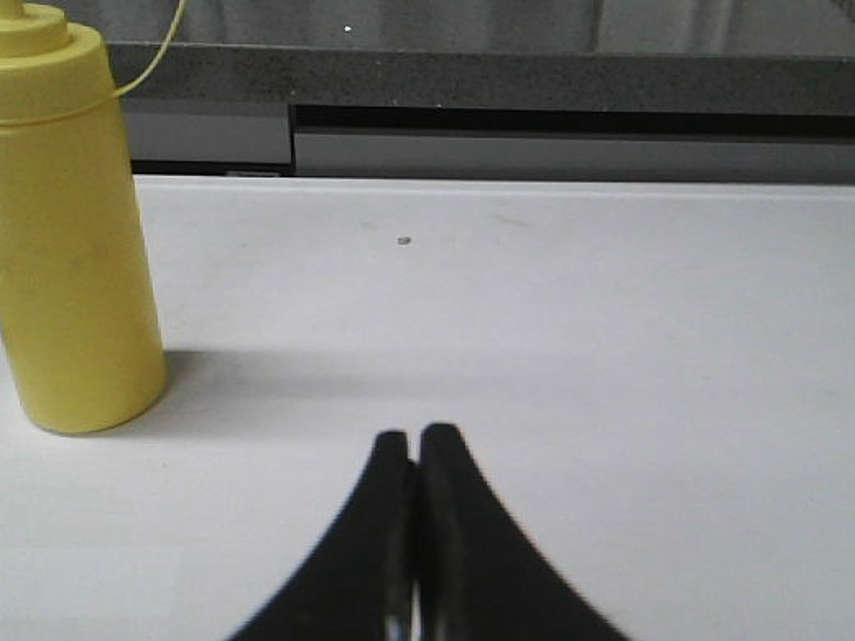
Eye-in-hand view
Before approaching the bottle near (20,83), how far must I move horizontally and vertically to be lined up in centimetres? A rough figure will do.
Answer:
14 left / 3 up
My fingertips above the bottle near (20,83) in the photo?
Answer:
no
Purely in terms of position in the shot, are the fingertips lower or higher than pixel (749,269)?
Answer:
lower
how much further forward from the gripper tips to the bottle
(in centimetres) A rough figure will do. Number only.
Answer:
18
